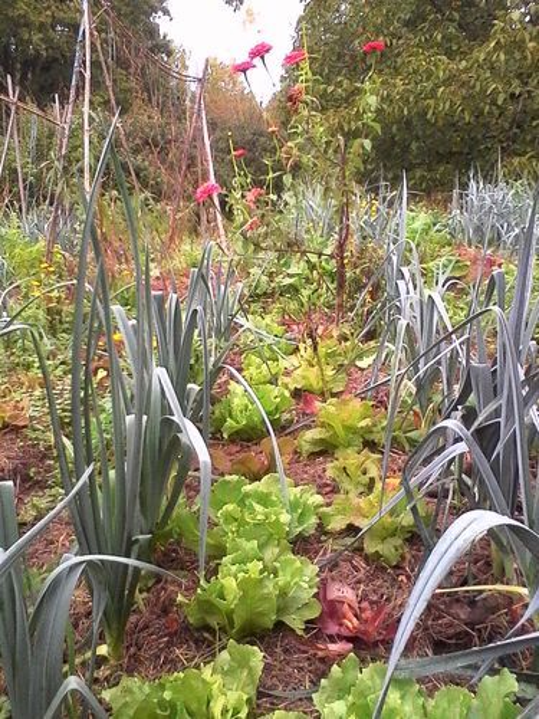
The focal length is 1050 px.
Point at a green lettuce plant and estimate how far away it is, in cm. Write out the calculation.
Position in the image: (246, 514)
Endpoints: (160, 534), (322, 502)
Apparent size = √((322 − 160)² + (534 − 502)²) = 165 px
Physical size ≈ 28.0 cm
Depth = focal length × physical size / apparent size = 1050 × 28.0 / 165 = 178.2 cm
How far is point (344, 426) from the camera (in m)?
2.133
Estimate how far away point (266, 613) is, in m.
1.600
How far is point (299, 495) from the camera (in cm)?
185.7
